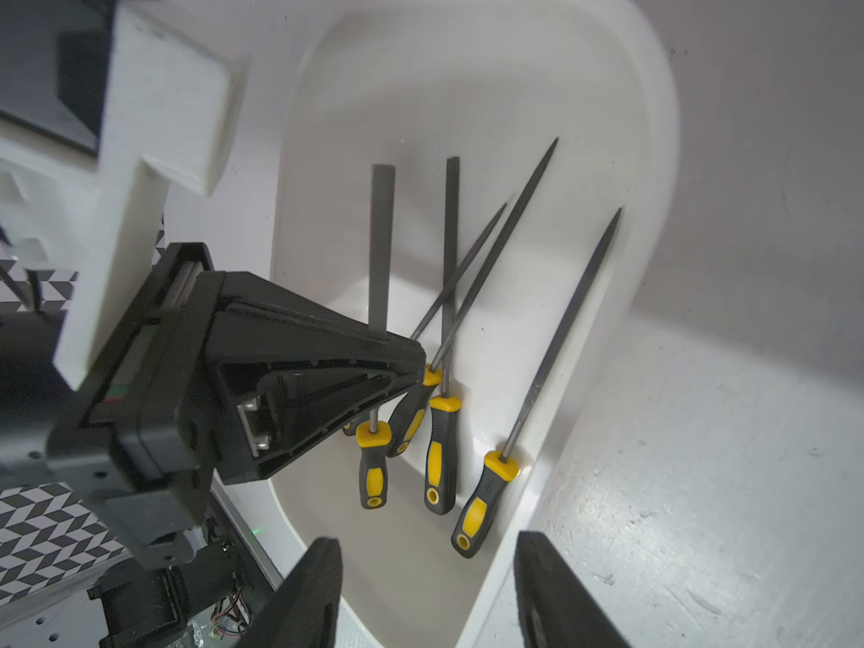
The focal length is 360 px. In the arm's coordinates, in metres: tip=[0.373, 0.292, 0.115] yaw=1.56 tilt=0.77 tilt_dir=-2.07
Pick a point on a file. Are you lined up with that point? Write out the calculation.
File: at (555, 347)
Spot straight below the gripper: (537, 424)
Offset right in the image ≈ 0.008 m
Offset up in the image ≈ 0.037 m
Image right, in the arm's axes = (cos(yaw), sin(yaw)) = (cos(1.56), sin(1.56)) = (0.011, 1.000)
Image up, in the arm's axes = (-sin(yaw), cos(yaw)) = (-1.000, 0.011)
Move = offset right * image right + offset up * image up = 0.008 * (0.011, 1.000) + 0.037 * (-1.000, 0.011) = (-0.037, 0.008) m
Goal = tip + move = (0.373, 0.292) + (-0.037, 0.008) = (0.336, 0.300) m
Length of the move = sqrt((-0.037)^2 + 0.008^2) = 0.038 m
Lined up (within 0.02 m)? 0.038 >= 0.02, so no
